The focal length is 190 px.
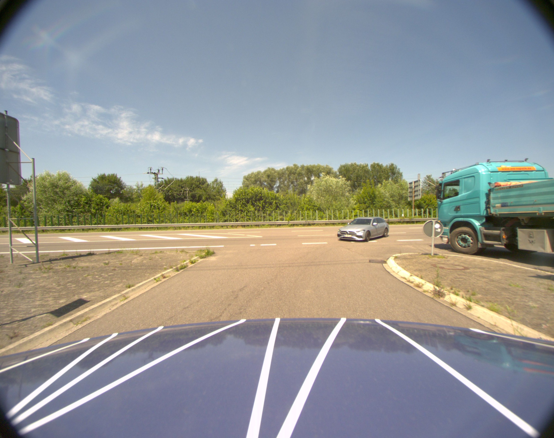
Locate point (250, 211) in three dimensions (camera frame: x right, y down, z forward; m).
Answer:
(-3.60, -1.31, 25.55)

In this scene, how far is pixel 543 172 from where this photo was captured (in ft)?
22.2

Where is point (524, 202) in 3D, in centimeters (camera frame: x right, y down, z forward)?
(707, -54, 558)

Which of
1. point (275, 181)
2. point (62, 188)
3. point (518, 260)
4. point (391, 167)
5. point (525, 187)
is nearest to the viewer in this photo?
point (525, 187)

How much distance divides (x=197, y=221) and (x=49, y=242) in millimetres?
12547

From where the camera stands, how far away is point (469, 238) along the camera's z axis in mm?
7257

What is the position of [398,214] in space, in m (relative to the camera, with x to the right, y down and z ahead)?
(17.25, -1.00, 27.99)

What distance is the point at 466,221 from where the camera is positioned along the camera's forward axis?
293 inches

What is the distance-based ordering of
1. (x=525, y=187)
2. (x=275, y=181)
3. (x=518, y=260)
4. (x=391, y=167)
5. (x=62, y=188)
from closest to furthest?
(x=525, y=187) → (x=518, y=260) → (x=62, y=188) → (x=275, y=181) → (x=391, y=167)

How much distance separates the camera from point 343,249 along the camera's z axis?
9.93 meters

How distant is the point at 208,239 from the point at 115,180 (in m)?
54.8

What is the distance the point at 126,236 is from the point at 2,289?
15228 millimetres

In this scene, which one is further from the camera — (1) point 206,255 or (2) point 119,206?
(2) point 119,206

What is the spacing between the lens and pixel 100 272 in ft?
20.1

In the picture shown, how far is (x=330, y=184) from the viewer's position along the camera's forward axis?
26.4 meters

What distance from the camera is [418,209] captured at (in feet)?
96.0

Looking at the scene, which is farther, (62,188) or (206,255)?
(62,188)

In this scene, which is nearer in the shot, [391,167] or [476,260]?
[476,260]

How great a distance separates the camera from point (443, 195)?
27.7 feet

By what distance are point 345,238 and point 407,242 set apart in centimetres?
368

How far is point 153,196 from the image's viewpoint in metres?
25.6

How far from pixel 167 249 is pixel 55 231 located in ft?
77.9

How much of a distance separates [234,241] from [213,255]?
15.7 ft
